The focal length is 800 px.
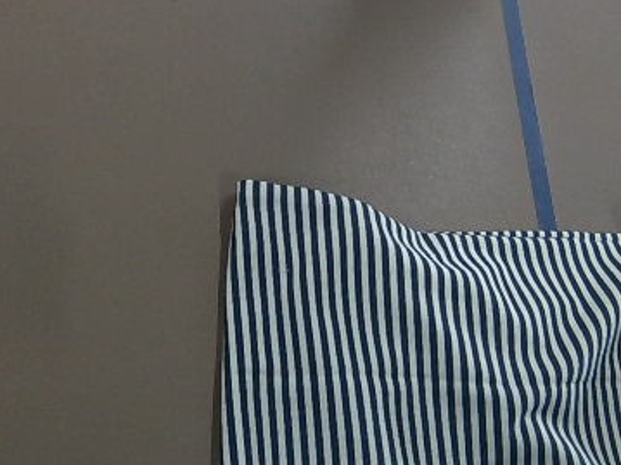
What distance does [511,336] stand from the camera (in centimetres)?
37.6

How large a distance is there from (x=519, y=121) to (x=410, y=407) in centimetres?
16.3

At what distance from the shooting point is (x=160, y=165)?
368 mm

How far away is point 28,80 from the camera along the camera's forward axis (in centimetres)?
36.5

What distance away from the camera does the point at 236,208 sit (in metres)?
0.371

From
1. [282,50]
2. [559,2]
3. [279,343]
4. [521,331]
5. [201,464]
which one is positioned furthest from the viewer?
[559,2]

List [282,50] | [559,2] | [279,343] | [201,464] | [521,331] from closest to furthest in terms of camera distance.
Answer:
1. [201,464]
2. [279,343]
3. [521,331]
4. [282,50]
5. [559,2]

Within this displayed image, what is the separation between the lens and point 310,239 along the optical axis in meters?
0.370

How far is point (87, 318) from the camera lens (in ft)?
1.109

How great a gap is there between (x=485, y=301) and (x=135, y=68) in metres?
0.197

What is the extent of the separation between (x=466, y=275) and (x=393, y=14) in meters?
0.149

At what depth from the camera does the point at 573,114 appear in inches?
17.07

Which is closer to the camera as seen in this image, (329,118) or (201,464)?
(201,464)

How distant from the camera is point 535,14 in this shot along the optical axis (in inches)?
17.71

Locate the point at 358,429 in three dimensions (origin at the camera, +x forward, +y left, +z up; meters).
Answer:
(0.345, -0.020, -0.082)

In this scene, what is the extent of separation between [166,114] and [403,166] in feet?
0.390

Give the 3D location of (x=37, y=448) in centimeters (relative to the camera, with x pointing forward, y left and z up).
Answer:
(31.7, 10.8, -8.5)

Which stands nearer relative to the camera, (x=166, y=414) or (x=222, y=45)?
(x=166, y=414)

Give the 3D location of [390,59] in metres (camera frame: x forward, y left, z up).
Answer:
(0.418, -0.041, 0.090)

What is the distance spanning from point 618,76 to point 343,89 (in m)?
0.159

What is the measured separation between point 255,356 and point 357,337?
0.153ft

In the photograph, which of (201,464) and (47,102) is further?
(47,102)

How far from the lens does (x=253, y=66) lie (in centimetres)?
39.7
